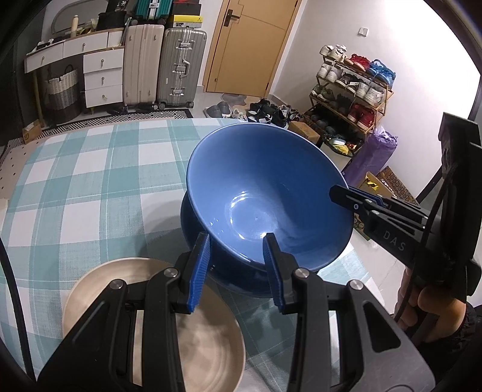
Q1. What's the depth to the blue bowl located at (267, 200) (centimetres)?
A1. The depth is 22.9 cm.

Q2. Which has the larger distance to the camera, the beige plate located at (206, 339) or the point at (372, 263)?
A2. The point at (372, 263), I'd say.

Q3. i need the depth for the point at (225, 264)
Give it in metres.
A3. Estimated at 0.135 m.

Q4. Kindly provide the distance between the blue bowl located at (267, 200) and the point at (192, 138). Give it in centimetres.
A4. Estimated: 27.7 cm.

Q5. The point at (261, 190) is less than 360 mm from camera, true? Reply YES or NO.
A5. YES

